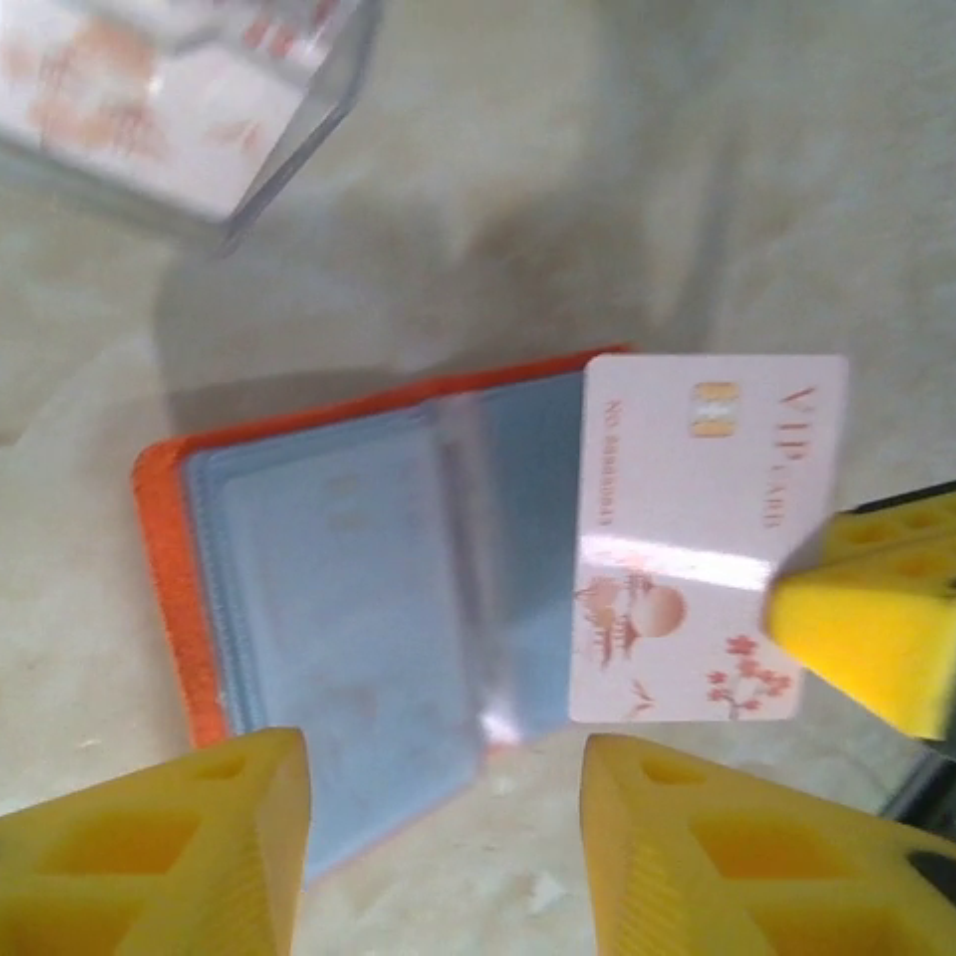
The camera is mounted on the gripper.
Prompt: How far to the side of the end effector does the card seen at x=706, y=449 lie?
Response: Right by 5.4 cm

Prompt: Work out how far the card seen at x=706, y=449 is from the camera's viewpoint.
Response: 16.3 cm

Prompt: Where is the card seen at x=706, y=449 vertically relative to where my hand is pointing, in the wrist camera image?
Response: Up by 0.7 cm

